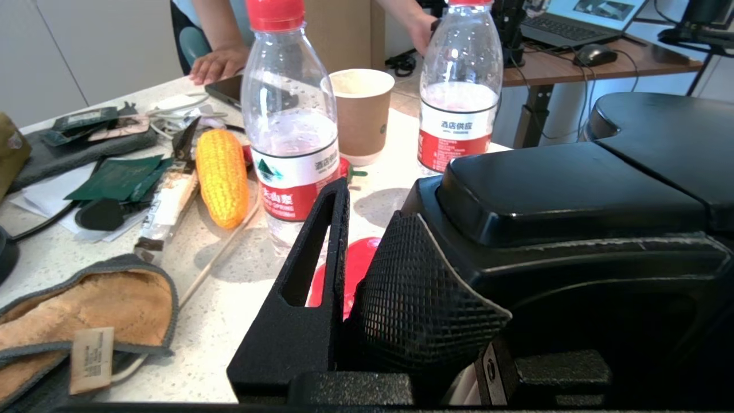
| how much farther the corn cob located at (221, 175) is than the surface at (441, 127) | 2.2 inches. |
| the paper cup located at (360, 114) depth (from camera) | 15.6 inches. |
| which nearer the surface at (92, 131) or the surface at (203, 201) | The surface at (203, 201). |
